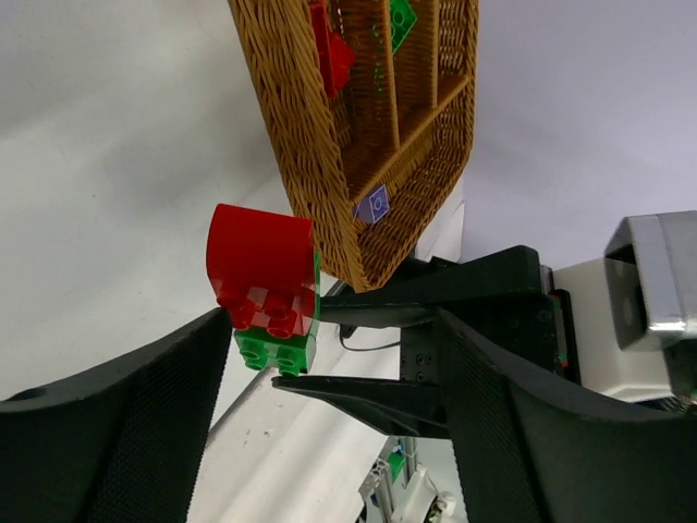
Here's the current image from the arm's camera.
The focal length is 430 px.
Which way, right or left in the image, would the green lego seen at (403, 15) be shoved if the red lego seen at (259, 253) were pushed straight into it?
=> right
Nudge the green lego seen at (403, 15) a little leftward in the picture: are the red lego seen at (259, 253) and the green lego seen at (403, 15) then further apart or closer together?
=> closer together
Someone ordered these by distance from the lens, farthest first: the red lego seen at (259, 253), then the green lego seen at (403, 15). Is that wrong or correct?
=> wrong
